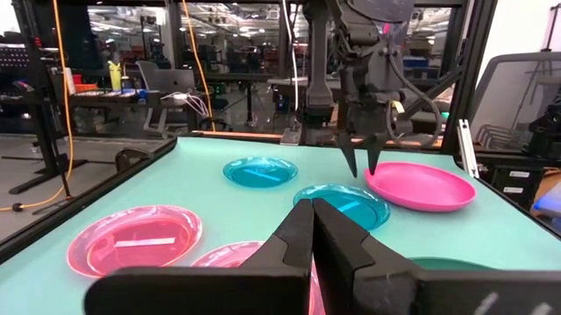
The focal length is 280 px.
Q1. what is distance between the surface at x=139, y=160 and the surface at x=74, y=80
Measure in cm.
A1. Around 196.6 centimetres.

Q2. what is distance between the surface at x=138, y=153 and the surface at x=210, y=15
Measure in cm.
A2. Around 336.9 centimetres.

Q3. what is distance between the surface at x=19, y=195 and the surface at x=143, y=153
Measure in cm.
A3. Around 220.8 centimetres.

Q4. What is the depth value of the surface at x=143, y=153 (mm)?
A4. Somewhere near 634 millimetres.

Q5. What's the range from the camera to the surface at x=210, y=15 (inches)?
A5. The surface at x=210, y=15 sits about 135.6 inches away.

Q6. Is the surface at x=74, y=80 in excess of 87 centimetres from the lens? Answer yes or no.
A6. yes

